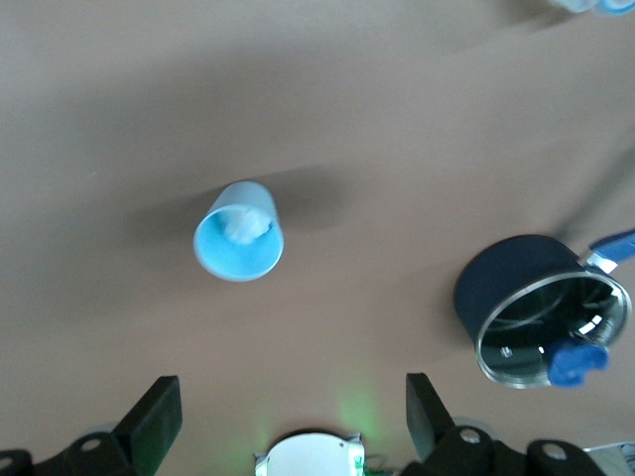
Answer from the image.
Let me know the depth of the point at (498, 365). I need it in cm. 46.5
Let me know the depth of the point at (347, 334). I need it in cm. 52.1
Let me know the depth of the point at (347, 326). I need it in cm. 51.4
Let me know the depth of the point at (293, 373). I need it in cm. 55.4
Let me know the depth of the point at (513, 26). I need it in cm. 33.9
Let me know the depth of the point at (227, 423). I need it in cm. 60.5
